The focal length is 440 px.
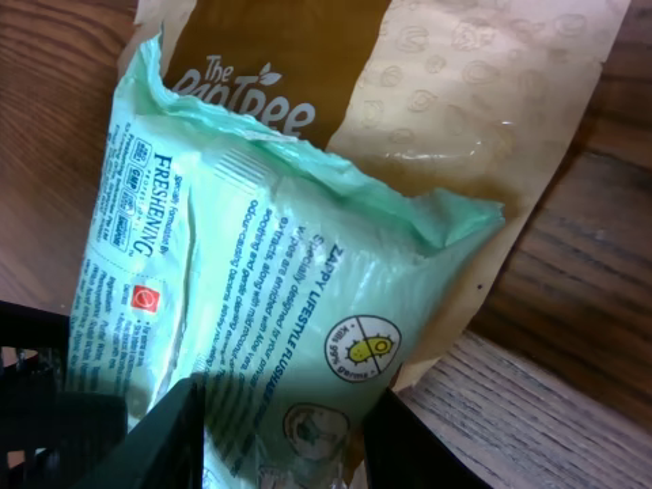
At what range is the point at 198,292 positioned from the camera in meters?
0.09

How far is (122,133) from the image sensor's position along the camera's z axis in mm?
95

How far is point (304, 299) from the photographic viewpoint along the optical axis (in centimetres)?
8.0

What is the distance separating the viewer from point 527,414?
0.11 metres

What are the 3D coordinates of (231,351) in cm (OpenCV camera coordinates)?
(-1.9, 2.2, 8.8)

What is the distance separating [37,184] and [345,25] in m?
0.22

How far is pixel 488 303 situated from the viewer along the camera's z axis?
0.11 metres

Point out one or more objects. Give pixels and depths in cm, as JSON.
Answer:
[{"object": "pack", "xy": [258, 284], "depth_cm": 8.3}, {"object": "snack bag", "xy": [461, 94], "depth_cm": 10.5}]

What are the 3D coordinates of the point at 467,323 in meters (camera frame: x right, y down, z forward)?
(0.035, 0.020, 0.112)

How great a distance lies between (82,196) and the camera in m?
0.22

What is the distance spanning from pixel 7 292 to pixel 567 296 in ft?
1.12

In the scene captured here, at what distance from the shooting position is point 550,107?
0.10m

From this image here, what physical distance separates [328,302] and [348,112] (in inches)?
2.51

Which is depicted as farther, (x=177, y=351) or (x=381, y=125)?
(x=381, y=125)

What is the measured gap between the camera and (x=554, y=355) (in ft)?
0.33

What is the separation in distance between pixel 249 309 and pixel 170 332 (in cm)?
2.4

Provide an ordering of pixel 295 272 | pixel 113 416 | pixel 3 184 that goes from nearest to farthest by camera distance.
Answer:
pixel 295 272
pixel 113 416
pixel 3 184

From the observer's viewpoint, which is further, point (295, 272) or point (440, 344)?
point (440, 344)
